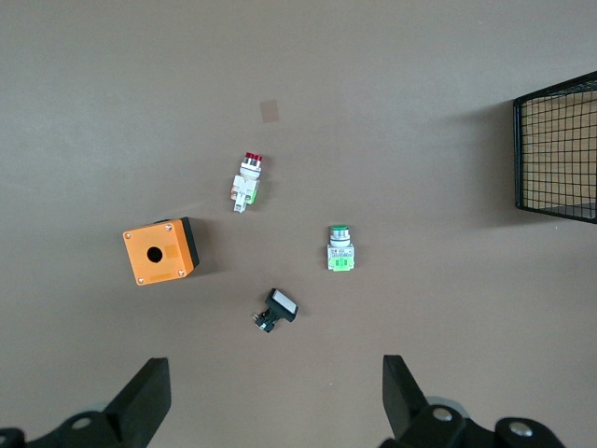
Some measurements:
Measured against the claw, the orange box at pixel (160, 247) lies left.
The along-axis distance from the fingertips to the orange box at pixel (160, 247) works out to 0.32 metres.
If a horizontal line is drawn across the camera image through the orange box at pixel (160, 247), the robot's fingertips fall below it.
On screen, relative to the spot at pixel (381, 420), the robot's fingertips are higher.
